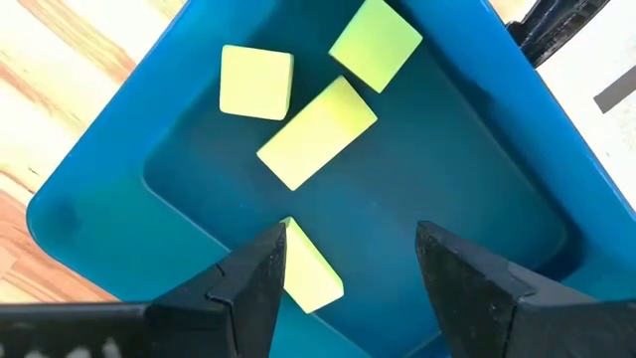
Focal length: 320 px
[request] Does a 1 cm opening suffice to grasp the yellow-green block at <336, 115> across its width?
[reply] No
[request] Can I get the width of the small yellow-green cube at <256, 69>, in centimetres? A rough figure will do. Answer in a sentence.
[reply] The physical width of the small yellow-green cube at <256, 69> comes out to 3 cm.
